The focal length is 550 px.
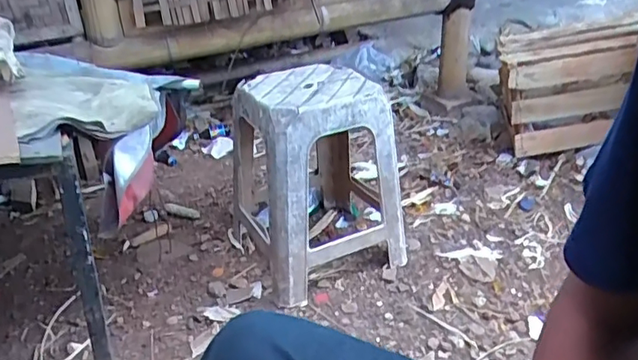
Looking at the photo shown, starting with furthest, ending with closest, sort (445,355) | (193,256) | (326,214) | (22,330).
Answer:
(326,214) → (193,256) → (22,330) → (445,355)

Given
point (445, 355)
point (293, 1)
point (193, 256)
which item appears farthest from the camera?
point (293, 1)

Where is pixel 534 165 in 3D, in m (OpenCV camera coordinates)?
(0.741, -0.050, 1.889)

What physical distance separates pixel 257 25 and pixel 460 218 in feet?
3.21

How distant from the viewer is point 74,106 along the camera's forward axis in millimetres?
971

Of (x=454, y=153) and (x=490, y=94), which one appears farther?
(x=490, y=94)

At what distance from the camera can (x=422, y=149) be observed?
82.29 inches

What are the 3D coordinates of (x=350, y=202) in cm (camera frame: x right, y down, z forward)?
(9.8, 6.8, 168.2)

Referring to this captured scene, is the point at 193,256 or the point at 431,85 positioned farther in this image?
the point at 431,85

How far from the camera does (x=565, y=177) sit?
6.107 ft

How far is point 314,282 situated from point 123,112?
0.62 m

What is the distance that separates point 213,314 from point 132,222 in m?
0.47

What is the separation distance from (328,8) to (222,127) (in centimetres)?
72.0

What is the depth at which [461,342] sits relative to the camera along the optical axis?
1.17 m

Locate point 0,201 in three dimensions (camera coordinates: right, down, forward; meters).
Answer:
(-1.009, 0.068, 1.737)

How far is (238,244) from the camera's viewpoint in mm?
1527

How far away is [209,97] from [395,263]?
5.028 feet

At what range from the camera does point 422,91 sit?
2.58 metres

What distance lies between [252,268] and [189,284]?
0.17m

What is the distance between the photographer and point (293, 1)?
1944mm

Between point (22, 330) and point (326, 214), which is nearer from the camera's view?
point (22, 330)

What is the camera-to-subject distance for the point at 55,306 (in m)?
1.33

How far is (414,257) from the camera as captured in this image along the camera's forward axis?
4.820ft
